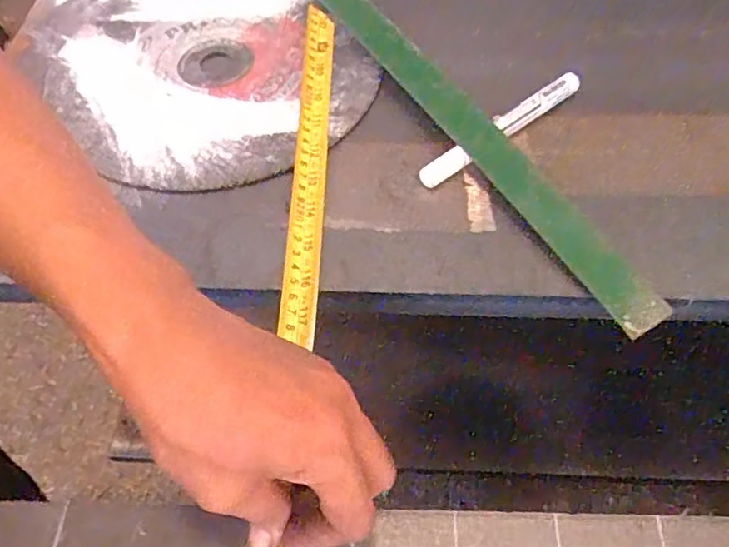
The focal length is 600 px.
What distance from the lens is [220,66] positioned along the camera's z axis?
0.47 m

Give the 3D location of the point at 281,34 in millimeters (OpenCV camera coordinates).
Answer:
(-67, -193, 486)

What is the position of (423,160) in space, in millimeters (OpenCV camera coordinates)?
(39, -76, 401)

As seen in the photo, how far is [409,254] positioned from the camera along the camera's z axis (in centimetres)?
36.7

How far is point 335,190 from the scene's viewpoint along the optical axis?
403 mm

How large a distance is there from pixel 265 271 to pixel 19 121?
6.21 inches

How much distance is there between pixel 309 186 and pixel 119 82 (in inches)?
7.48

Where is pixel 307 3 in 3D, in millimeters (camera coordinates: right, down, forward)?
(-46, -219, 487)

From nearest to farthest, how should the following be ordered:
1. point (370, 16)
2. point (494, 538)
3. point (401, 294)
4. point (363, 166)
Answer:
point (494, 538), point (401, 294), point (363, 166), point (370, 16)

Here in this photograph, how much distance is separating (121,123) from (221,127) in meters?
0.08

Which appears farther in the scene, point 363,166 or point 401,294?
point 363,166

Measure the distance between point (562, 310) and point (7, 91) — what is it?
0.992ft

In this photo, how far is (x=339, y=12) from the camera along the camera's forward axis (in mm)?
472

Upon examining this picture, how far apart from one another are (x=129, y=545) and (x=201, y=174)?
231 mm

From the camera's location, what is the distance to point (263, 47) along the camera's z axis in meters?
0.48

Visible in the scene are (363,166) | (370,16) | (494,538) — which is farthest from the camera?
(370,16)

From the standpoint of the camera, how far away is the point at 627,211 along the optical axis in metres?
0.39

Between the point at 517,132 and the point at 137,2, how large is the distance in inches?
13.51

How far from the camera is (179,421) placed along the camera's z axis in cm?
22.5

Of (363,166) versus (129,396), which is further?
(363,166)

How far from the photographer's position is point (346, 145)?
1.390 feet

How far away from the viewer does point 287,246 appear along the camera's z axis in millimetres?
371

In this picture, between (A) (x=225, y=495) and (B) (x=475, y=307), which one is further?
(B) (x=475, y=307)
